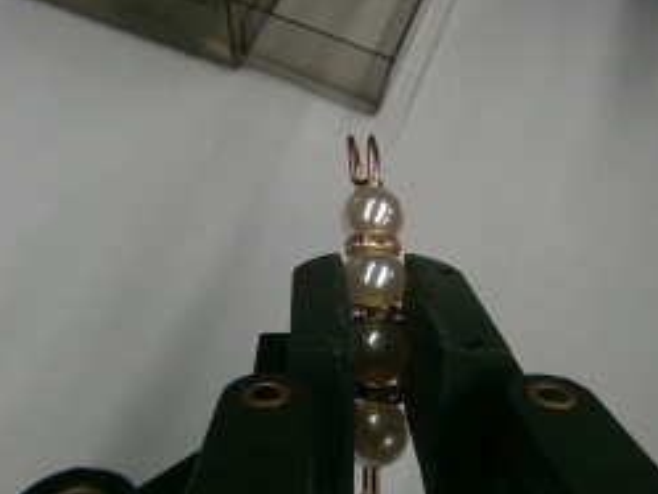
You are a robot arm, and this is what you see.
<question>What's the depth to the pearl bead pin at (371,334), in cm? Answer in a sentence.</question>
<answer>The pearl bead pin at (371,334) appears at a camera distance of 9.2 cm.</answer>
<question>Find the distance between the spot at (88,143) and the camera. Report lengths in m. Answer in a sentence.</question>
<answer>In camera coordinates, the spot at (88,143) has a depth of 0.240 m.</answer>
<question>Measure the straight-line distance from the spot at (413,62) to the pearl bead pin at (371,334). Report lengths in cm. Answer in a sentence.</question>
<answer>The spot at (413,62) and the pearl bead pin at (371,334) sit about 20.6 cm from each other.</answer>
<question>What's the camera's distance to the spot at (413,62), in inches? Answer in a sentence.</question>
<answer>The spot at (413,62) has a depth from the camera of 10.6 in.</answer>
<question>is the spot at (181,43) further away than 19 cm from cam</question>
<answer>yep</answer>
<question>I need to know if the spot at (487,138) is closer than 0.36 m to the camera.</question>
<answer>yep</answer>
